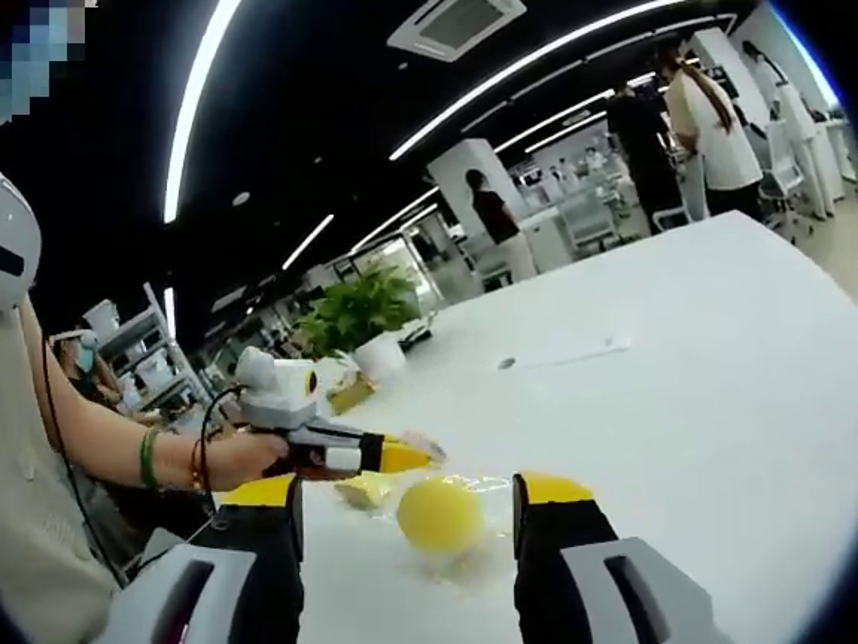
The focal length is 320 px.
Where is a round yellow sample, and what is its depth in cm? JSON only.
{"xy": [440, 513], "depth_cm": 26.1}
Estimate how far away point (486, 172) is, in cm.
521.7
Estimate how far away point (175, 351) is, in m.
1.933
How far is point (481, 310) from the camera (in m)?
1.067
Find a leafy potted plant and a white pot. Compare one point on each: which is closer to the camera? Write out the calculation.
Leafy potted plant: pixel (350, 322), depth ≈ 83.7 cm
White pot: pixel (380, 357), depth ≈ 93.3 cm
Compare the depths: 83.7 < 93.3
Closer: leafy potted plant
